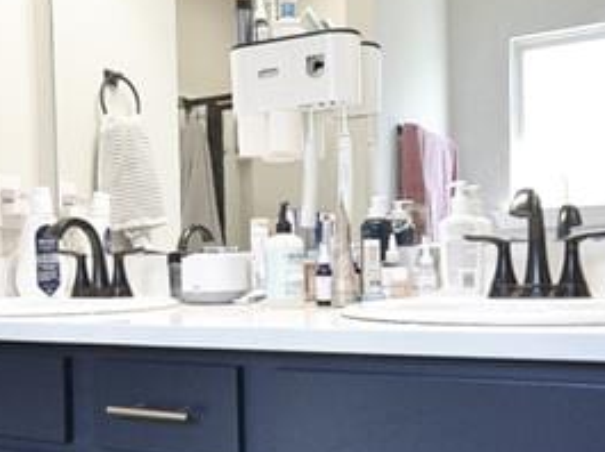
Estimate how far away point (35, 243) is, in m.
1.832
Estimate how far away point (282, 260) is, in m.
1.644
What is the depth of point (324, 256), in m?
1.588
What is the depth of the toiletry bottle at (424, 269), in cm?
153.6
